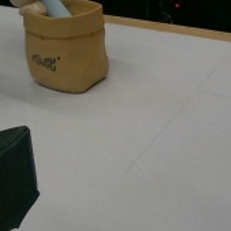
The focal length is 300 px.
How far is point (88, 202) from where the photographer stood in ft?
0.62

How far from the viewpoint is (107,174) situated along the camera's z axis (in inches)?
8.23

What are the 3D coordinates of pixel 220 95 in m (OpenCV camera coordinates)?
(0.104, -0.020, 0.284)

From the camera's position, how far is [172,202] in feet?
0.60

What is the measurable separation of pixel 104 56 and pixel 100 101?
0.176 ft

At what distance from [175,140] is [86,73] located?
0.12m

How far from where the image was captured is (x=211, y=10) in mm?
1693

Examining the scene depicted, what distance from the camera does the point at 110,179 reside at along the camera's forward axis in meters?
0.20

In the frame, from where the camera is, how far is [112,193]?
19.4 cm

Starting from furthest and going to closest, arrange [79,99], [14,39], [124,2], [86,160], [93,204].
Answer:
[124,2] → [14,39] → [79,99] → [86,160] → [93,204]

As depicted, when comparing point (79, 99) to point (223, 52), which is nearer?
point (79, 99)

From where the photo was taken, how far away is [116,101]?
29.2cm

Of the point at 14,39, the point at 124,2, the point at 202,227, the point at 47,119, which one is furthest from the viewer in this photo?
the point at 124,2

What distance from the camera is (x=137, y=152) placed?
225 mm

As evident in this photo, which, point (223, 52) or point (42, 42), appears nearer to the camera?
point (42, 42)

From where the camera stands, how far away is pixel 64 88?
308mm

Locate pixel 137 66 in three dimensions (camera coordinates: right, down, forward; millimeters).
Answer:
(27, -59, 358)

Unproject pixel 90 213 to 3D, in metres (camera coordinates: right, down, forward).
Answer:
(-0.014, 0.060, 0.182)

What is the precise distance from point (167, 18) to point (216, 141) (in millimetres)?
1868

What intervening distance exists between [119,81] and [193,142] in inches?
5.04

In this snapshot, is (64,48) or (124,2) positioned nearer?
(64,48)

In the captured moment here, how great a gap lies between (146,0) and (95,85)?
58.48 inches
